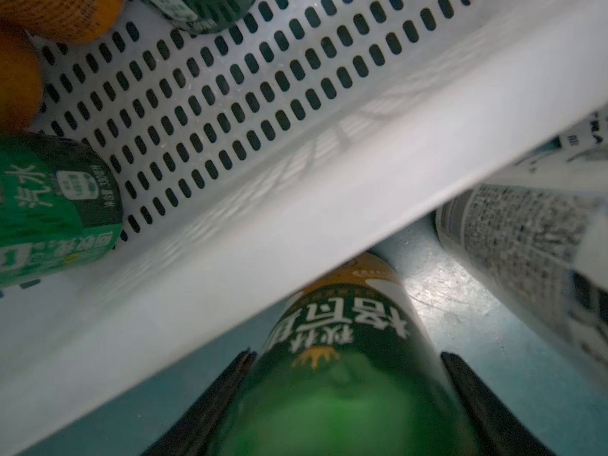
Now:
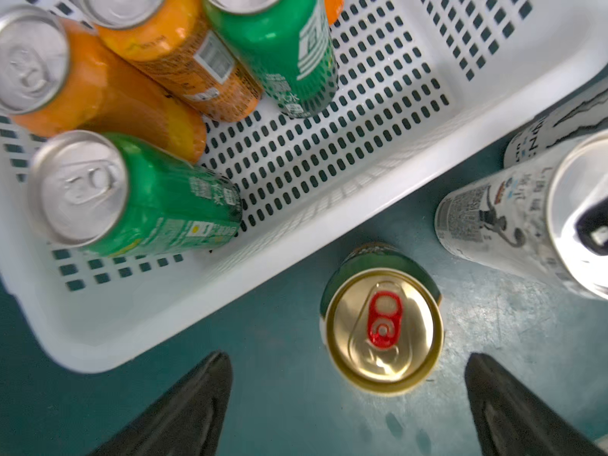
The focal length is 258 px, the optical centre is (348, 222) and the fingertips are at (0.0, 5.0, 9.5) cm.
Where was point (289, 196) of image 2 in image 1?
[201, 175]
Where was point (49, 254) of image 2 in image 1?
out of view
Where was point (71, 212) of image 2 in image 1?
out of view
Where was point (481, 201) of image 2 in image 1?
[585, 248]
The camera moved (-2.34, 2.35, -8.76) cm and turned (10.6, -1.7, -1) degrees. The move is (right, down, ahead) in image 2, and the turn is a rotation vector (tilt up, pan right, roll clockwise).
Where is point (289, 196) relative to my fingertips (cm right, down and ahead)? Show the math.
Same point in image 1: (201, 175)
Lens distortion: small
With the camera's turn undone = (201, 175) rotated by (-10.6, 1.7, 1) degrees = (214, 221)
Parallax in x = 214 - 289 = -75 px
Pixels from centre = 214 - 348 = -134 px
Depth = (focal length * move right - pixels from centre * move ahead) / parallax = (258 * (-2.34) - (-134) * (-8.76)) / (-75) = (-603.72 - 1173.84) / (-75) = -1777.56 / (-75) = 23.7 cm
Right of the camera: about -5.4 cm
Down from the camera: about -2.2 cm
Offset = (right, down, depth) - fingertips = (-5.4, -2.2, 23.7) - (0.0, 5.0, 9.5) = (-5.4, -7.2, 14.2) cm
Between the fingers? no
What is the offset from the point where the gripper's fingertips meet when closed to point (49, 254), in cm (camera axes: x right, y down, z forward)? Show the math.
Same point in image 1: out of view, so can't triangulate
Estimated depth: about 15.5 cm
Right of the camera: about -18.1 cm
Down from the camera: about 1.8 cm
Offset = (right, down, depth) - fingertips = (-18.1, 1.8, 15.5) - (0.0, 5.0, 9.5) = (-18.1, -3.2, 6.0) cm
Between the fingers? no
